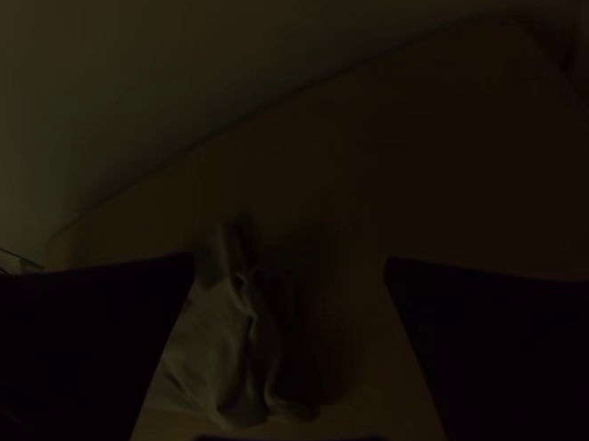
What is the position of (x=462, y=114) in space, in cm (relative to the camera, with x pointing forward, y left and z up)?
(28.5, -18.5, 11.1)

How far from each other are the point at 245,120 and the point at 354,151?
18.5 centimetres

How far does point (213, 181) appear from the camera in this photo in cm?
42.6

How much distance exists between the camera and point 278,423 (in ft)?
0.919

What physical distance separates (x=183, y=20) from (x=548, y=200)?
0.438m

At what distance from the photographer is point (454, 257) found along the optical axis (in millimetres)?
255

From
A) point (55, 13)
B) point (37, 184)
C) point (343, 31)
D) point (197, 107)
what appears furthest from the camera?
point (37, 184)

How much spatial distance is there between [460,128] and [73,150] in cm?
59.0

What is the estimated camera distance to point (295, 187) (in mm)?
359

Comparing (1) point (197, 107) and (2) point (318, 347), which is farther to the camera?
(1) point (197, 107)

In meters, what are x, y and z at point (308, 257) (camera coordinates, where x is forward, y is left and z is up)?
(0.325, -0.015, -0.040)

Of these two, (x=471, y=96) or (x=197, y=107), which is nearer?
(x=471, y=96)

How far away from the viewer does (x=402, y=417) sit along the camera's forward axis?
0.231m

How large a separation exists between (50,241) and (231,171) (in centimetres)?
71.8

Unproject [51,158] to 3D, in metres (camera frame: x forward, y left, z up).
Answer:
(0.430, 0.453, 0.102)

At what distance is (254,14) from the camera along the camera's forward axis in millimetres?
299

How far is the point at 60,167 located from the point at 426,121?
623 millimetres

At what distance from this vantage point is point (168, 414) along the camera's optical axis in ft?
1.131

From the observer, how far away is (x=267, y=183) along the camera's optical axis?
37.9 centimetres

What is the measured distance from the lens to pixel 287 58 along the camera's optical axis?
0.370m

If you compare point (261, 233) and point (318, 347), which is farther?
point (261, 233)

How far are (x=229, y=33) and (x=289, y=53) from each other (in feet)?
0.285

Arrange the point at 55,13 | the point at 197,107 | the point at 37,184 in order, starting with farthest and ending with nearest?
1. the point at 37,184
2. the point at 197,107
3. the point at 55,13
